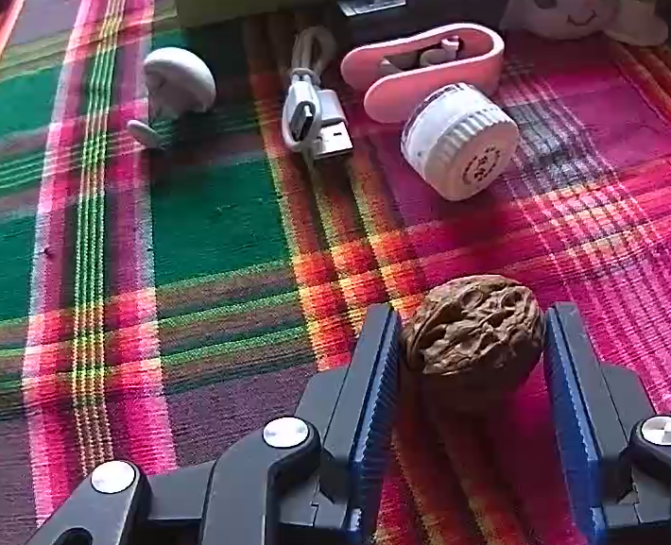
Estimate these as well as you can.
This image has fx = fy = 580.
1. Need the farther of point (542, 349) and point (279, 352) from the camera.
point (279, 352)
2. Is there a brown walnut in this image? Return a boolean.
true
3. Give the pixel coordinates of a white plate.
not in view
